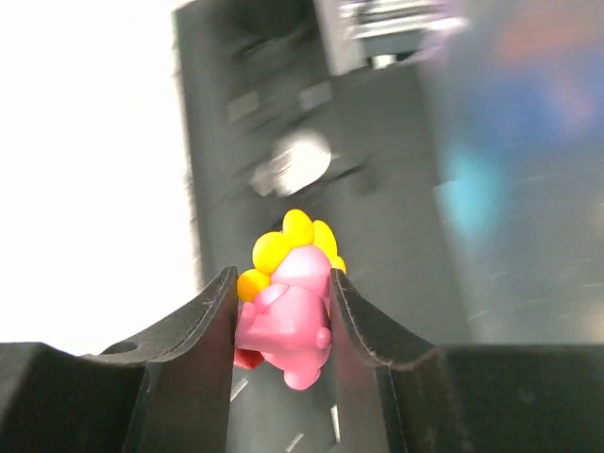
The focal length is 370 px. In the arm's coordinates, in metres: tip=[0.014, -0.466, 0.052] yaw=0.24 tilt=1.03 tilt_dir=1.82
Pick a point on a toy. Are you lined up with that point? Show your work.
Toy: at (284, 330)
Where the gripper would land if lowered straight down: (288, 277)
Offset right in the picture ≈ 0.001 m
Offset up in the picture ≈ -0.018 m
Picture right, in the arm's axes = (cos(yaw), sin(yaw)) = (cos(0.24), sin(0.24)) = (0.971, 0.238)
Picture up, in the arm's axes = (-sin(yaw), cos(yaw)) = (-0.238, 0.971)
Move = offset right * picture right + offset up * picture up = 0.001 * (0.971, 0.238) + (-0.018) * (-0.238, 0.971) = (0.005, -0.017) m
Goal = tip + move = (0.014, -0.466) + (0.005, -0.017) = (0.019, -0.483) m
Distance to move = sqrt(0.005^2 + (-0.017)^2) = 0.018 m
Lined up (within 0.02 m)? 0.018 < 0.02, so yes
